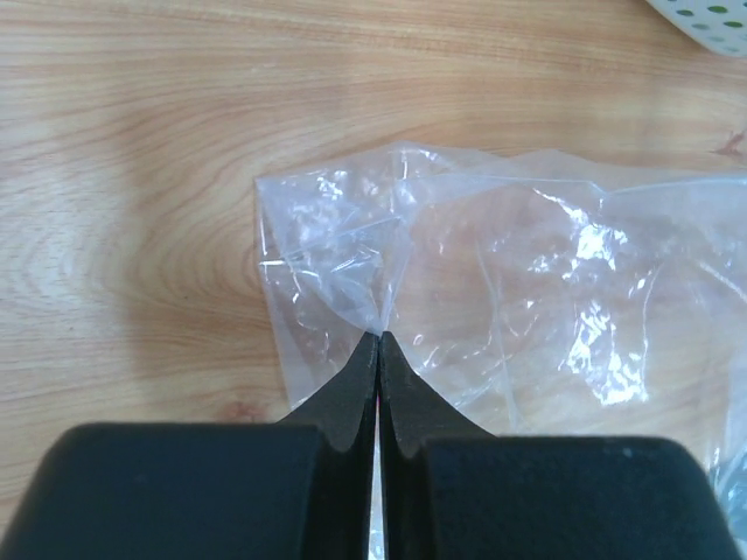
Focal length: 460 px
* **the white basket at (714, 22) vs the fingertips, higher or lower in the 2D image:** higher
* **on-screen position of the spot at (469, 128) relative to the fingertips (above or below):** above
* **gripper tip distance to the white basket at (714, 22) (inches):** 6.5
